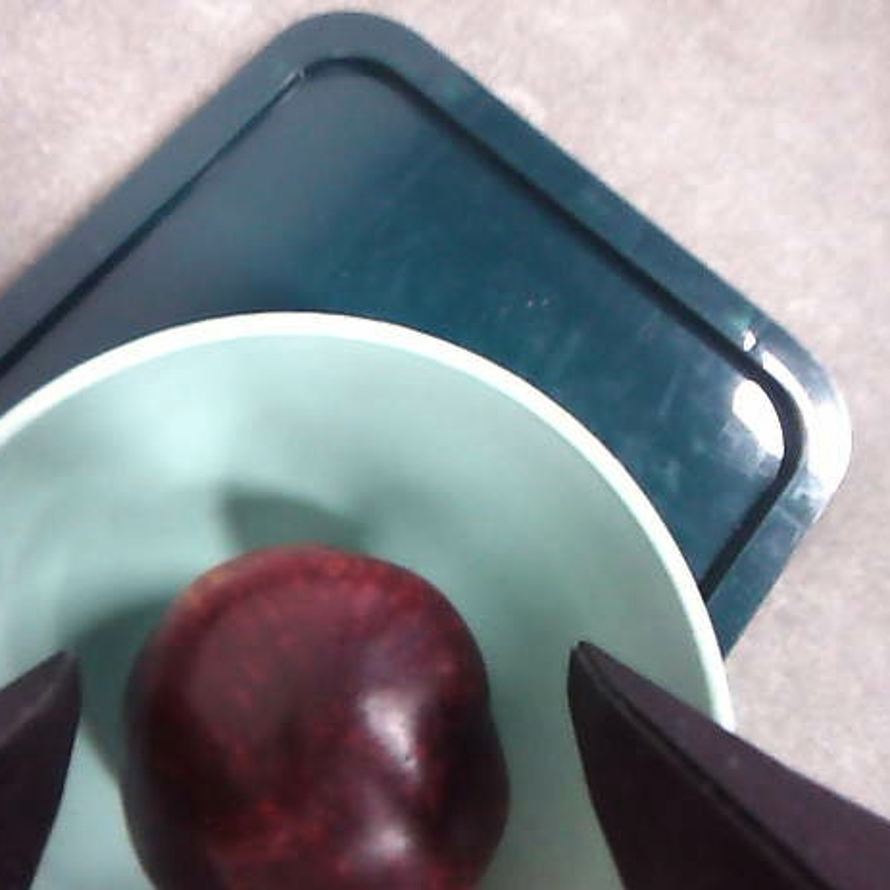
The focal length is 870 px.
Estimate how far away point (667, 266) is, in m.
0.20
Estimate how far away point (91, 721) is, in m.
0.17
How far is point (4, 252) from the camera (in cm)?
19.1
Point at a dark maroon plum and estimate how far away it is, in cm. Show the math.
Pixel: (314, 731)
Edge pixels: (129, 734), (496, 734)
Size in the image = 496 − 129 = 367 px
Real size ≈ 5.3 cm
Distance = focal length × real size ÷ size in the image = 870 × 5.3 ÷ 367 = 12.6 cm
